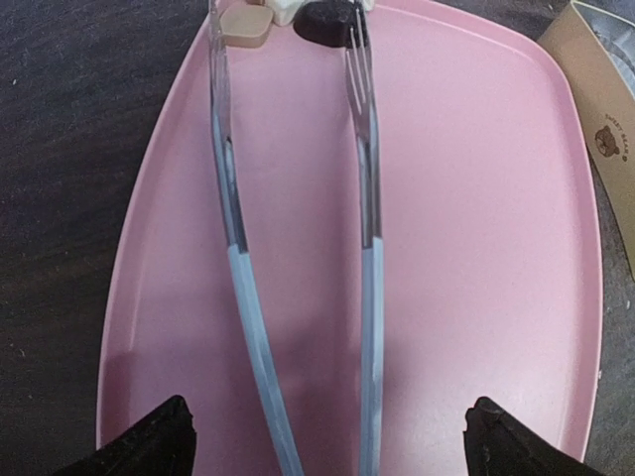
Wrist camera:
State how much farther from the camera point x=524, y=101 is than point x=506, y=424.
Looks like 9.2 centimeters.
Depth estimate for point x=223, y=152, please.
That's 13.1 centimeters.
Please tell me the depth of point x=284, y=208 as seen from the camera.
Roughly 13.3 centimeters.
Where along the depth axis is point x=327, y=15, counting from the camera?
Maybe 14.2 centimeters.
